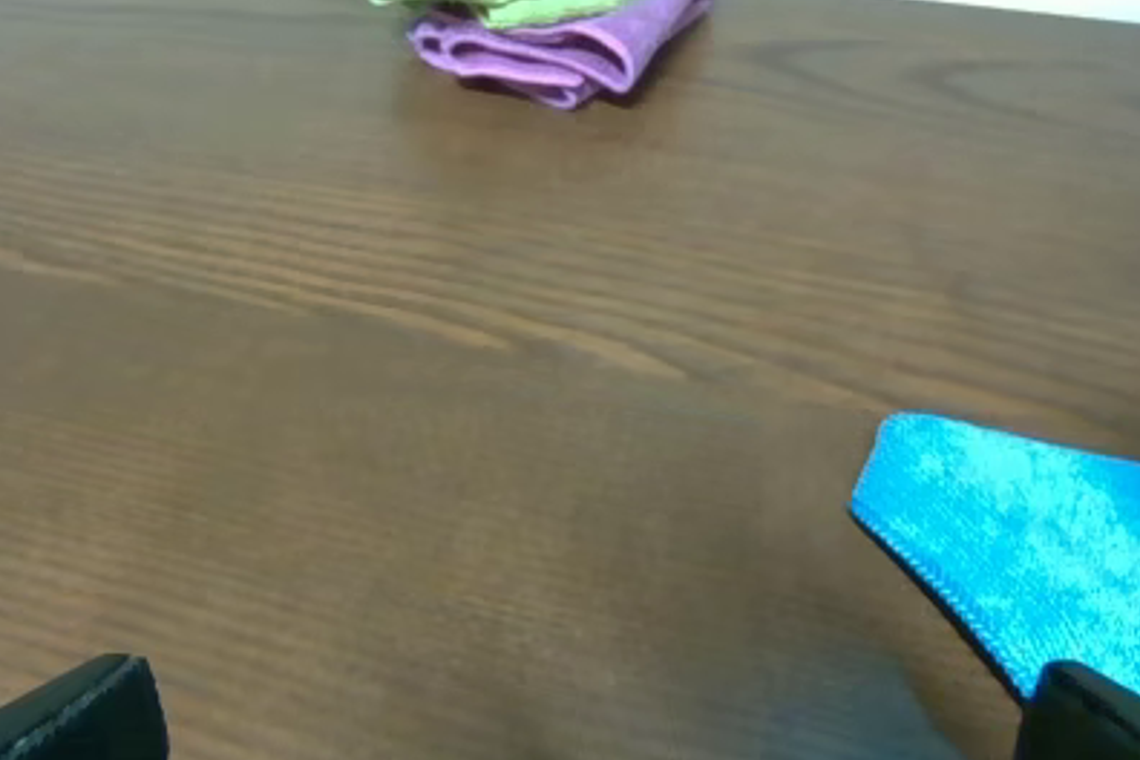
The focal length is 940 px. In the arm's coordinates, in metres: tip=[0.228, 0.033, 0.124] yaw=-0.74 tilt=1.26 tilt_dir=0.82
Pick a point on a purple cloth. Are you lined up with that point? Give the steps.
Purple cloth: pixel (559, 61)
Where the gripper would land, going straight down: below the image
Error right in the image ≈ -0.008 m
Error up in the image ≈ 0.373 m
Image right, in the arm's axes = (cos(yaw), sin(yaw)) = (cos(-0.74), sin(-0.74)) = (0.738, -0.674)
Image up, in the arm's axes = (-sin(yaw), cos(yaw)) = (0.674, 0.738)
Move = error right × image right + error up × image up = -0.008 × (0.738, -0.674) + 0.373 × (0.674, 0.738) = (0.245, 0.281) m
Goal = tip + move = (0.228, 0.033) + (0.245, 0.281) = (0.473, 0.314) m
Length of the move = √(0.245² + 0.281²) = 0.373 m
Lined up (within 0.02 m)? 0.373 ≥ 0.02, so no
